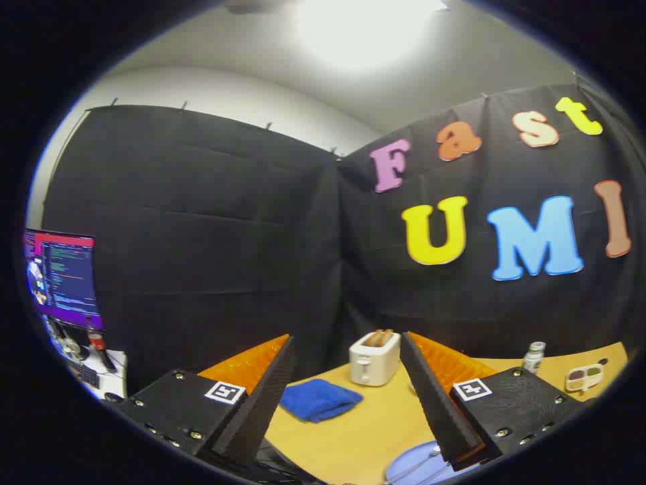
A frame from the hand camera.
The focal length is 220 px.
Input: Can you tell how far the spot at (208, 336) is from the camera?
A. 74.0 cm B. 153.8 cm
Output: A.
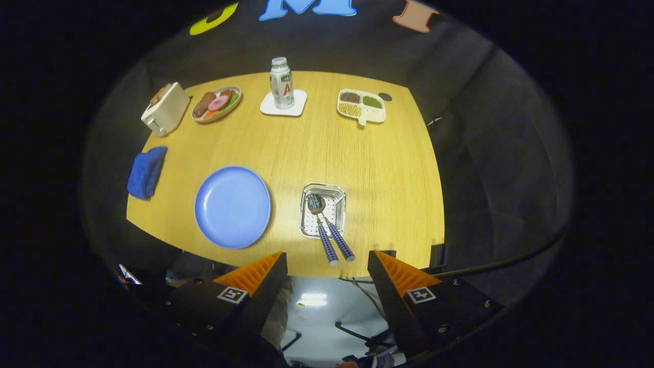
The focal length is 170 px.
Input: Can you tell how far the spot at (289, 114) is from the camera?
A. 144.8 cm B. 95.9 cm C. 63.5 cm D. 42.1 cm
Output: D.
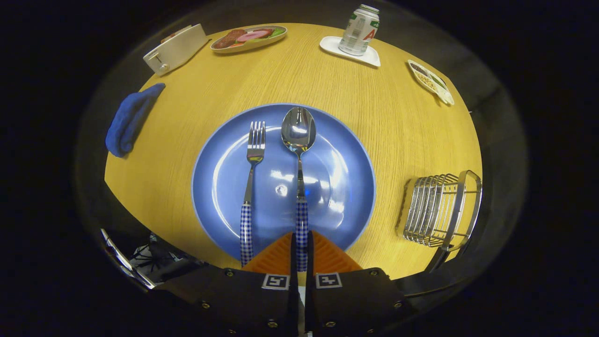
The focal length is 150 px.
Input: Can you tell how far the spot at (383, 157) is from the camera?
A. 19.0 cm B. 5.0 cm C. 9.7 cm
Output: A.
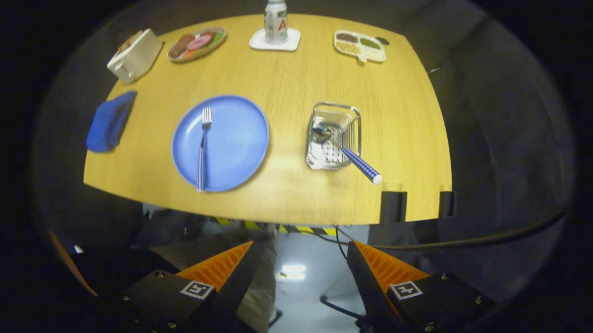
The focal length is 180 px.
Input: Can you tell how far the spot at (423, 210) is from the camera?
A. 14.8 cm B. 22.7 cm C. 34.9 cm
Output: C.
